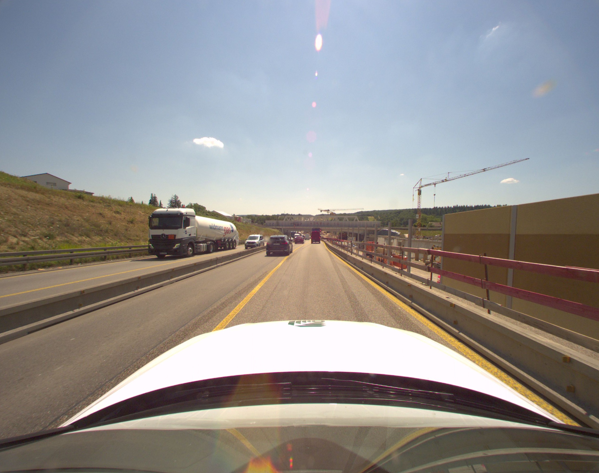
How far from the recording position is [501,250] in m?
10.2

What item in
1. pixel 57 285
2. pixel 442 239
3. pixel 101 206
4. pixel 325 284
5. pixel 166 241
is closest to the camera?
pixel 325 284

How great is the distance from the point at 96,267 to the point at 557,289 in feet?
66.0

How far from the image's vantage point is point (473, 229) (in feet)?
39.0

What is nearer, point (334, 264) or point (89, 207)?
point (334, 264)

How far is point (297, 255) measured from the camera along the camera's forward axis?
58.1 feet

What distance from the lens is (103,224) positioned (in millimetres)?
22085

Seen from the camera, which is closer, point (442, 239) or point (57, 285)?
point (57, 285)

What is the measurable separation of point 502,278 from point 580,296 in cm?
295

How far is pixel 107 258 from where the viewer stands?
14.7 m

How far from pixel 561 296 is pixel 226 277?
39.0 feet

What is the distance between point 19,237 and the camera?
47.1 ft

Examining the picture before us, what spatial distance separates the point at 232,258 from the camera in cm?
1378

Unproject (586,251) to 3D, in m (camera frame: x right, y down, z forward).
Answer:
(9.21, 0.47, 7.02)

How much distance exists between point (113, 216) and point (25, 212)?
856cm

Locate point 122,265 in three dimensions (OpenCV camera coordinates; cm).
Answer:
(-993, 159, 1282)

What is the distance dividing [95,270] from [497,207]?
19137 millimetres

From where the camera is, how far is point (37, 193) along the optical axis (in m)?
20.0

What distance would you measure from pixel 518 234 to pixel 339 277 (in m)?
8.04

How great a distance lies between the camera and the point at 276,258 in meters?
15.9

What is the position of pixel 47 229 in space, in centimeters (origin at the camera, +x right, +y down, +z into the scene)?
(-1827, -50, 1661)

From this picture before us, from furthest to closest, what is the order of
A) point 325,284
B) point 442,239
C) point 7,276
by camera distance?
point 442,239 > point 7,276 > point 325,284
